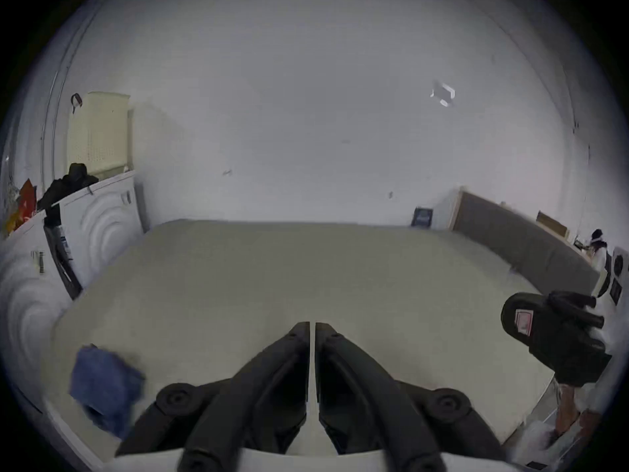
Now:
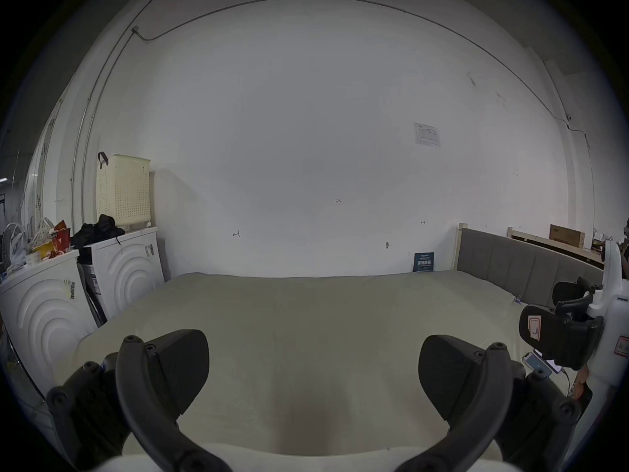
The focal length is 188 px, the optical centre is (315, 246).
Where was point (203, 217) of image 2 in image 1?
[188, 155]
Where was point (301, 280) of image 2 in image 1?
[297, 224]
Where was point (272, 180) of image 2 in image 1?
[272, 113]
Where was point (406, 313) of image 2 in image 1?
[414, 266]
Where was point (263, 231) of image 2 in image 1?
[257, 169]
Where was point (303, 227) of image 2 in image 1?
[302, 166]
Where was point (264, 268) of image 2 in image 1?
[256, 211]
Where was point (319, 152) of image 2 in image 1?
[328, 89]
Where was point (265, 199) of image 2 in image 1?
[262, 134]
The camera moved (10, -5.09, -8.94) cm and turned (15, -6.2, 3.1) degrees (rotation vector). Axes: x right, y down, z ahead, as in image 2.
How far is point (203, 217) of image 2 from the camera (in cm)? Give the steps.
Match in image 1: (188, 155)
Lens distortion: too large to triangulate
Depth by eye ≈ 110.3 cm
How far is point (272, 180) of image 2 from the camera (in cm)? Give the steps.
Match in image 1: (272, 113)
Lens distortion: too large to triangulate
Depth by eye ≈ 107.7 cm
